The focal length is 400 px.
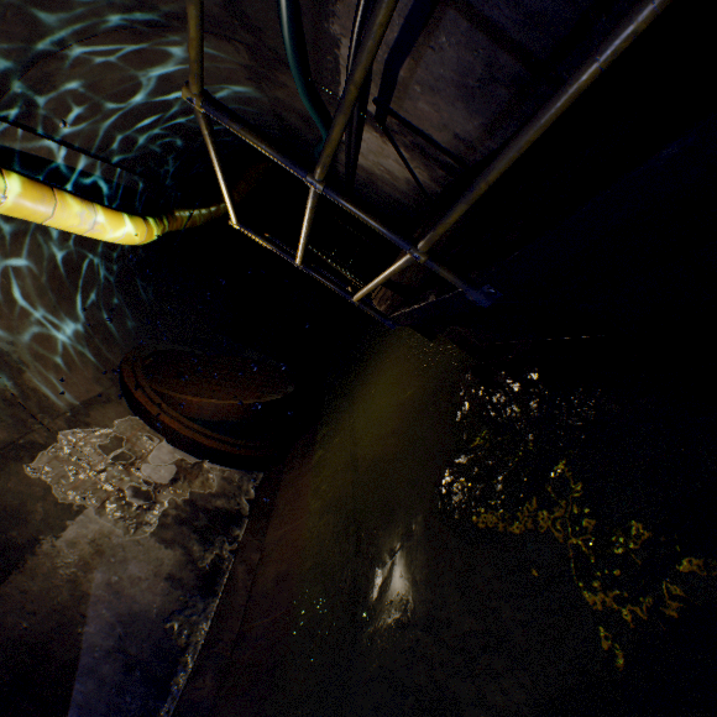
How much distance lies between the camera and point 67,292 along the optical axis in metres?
5.38

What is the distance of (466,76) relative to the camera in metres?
2.32

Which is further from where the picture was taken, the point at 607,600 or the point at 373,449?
the point at 373,449

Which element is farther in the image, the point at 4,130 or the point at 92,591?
the point at 4,130

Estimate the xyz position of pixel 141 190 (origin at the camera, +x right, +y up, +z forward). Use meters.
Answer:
(-3.48, 2.69, 6.22)

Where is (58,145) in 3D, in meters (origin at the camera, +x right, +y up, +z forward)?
(-3.30, 2.34, 4.23)

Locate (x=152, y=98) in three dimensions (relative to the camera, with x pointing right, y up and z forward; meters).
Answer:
(-2.47, 3.12, 4.62)

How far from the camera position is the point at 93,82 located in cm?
394

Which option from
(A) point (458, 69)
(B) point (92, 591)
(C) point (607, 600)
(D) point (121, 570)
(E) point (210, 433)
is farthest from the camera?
(E) point (210, 433)

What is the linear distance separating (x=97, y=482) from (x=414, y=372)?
12.1ft

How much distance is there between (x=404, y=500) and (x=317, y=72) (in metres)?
3.65

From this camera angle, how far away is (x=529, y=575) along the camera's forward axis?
6.03ft

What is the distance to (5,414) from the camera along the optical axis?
3.95m

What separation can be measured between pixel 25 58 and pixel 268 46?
82.8 inches

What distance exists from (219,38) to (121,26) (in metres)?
0.81

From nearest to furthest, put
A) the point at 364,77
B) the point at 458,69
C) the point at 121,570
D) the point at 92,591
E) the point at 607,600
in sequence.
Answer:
the point at 364,77
the point at 607,600
the point at 458,69
the point at 92,591
the point at 121,570

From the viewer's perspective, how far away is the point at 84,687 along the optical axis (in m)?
2.89

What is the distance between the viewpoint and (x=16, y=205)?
11.5 ft

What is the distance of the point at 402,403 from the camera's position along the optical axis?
461 centimetres

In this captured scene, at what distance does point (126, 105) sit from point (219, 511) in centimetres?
499

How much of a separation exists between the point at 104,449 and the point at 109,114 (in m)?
3.94

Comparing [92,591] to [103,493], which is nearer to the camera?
[92,591]

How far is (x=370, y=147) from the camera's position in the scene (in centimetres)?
442
